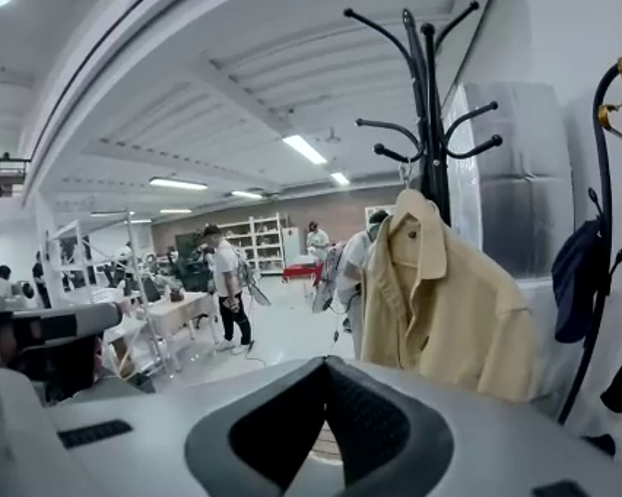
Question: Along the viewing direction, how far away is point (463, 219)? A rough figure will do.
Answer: Roughly 75 cm from the viewpoint.

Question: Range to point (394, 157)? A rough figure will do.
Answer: Somewhere near 40 cm.

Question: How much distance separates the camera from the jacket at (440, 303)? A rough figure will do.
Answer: The depth is 30 cm.

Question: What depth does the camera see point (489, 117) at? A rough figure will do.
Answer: About 51 cm from the camera.

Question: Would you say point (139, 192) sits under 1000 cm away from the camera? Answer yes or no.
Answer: Yes.

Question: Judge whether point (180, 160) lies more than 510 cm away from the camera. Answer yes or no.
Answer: No.

